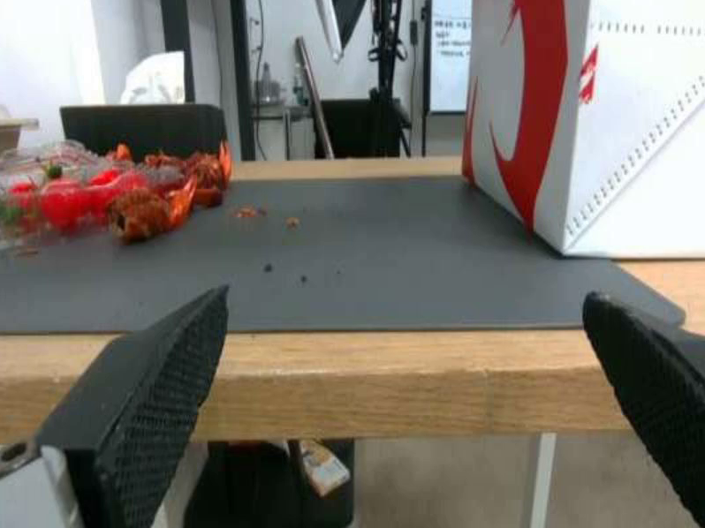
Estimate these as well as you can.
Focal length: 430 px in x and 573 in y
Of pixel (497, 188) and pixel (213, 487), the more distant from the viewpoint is pixel (213, 487).
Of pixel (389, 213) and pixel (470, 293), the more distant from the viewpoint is pixel (389, 213).
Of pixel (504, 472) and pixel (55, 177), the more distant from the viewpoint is pixel (504, 472).
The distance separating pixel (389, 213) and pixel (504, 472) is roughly 1.144 m.
